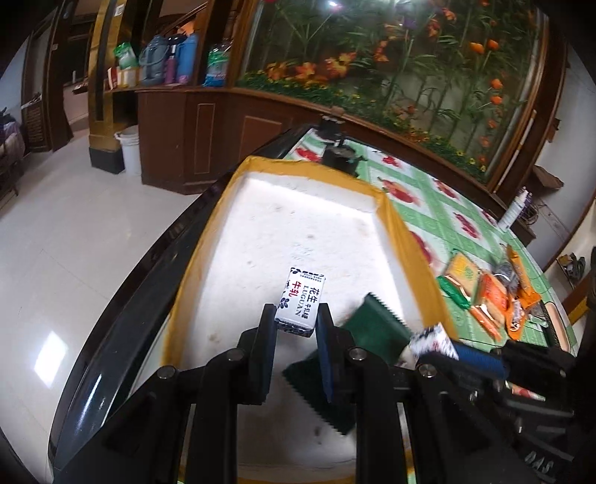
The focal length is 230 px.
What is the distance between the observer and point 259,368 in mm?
76

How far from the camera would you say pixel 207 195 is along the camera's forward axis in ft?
0.823

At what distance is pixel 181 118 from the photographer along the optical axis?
41.28 inches

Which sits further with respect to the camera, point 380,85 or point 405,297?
point 380,85

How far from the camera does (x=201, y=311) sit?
0.148m

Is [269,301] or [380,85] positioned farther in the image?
[380,85]

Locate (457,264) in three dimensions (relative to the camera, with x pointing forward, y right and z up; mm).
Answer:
(264, 228, -20)

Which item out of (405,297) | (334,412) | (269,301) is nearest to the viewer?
(334,412)

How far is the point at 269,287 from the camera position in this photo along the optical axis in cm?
18.1

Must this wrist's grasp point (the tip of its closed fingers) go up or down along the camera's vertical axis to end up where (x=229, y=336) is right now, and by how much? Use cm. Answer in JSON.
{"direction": "down", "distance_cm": 2.3}

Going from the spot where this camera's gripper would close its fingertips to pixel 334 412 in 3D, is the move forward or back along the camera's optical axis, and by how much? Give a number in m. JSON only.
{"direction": "back", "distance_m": 0.029}

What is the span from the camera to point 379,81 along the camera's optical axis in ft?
3.158

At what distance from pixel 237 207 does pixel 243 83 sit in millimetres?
1284

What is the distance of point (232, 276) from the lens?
176mm

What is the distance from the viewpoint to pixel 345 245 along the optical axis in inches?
9.77

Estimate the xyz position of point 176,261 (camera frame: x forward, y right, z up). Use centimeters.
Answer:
(17.5, -10.2, -0.9)

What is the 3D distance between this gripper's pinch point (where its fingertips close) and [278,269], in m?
0.071

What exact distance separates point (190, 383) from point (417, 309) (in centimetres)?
19.3

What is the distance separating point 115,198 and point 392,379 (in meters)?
1.819

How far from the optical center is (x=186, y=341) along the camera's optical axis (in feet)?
0.408

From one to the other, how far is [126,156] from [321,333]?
1.977m

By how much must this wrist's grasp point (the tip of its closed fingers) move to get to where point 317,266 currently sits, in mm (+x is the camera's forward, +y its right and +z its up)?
(83, 20, 20)

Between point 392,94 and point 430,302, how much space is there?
132.6 cm

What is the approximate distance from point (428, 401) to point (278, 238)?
0.628 feet

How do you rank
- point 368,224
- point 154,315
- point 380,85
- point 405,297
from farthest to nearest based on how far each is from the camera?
point 380,85
point 368,224
point 405,297
point 154,315

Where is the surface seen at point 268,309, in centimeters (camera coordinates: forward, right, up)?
(11.4, -1.4, -3.0)

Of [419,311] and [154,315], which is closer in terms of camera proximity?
[154,315]
